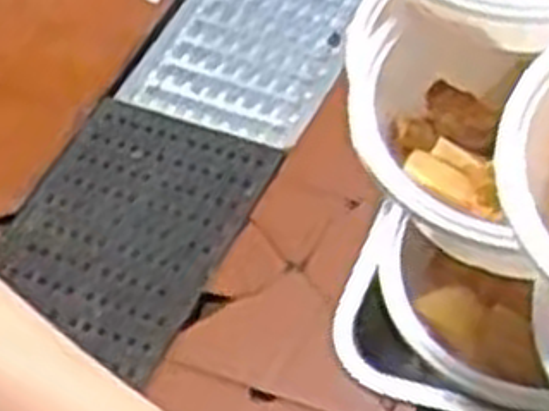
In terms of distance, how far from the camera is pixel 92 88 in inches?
77.95

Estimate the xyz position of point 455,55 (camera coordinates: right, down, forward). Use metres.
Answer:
(0.089, -0.074, 0.630)

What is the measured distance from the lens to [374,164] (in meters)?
0.58

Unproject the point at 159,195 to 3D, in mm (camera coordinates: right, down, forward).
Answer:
(-160, -16, 1874)

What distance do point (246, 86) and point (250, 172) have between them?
0.17m

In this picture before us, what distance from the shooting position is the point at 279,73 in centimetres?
194.1

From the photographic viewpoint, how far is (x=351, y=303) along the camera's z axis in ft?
2.28

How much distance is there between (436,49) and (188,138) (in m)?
1.28

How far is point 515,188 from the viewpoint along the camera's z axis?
476 mm

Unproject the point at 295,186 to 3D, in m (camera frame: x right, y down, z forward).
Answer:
(0.030, -0.027, 1.803)

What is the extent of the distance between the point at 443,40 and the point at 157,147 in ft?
4.23

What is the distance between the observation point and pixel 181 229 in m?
1.86

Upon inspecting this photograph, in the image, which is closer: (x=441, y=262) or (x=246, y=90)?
(x=441, y=262)

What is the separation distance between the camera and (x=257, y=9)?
79.61 inches

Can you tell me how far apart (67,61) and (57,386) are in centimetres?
168.1

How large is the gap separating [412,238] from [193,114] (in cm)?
124.2

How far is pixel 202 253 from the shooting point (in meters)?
1.85

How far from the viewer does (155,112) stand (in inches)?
76.57

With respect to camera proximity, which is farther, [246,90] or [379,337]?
[246,90]

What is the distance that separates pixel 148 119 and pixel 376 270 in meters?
1.28
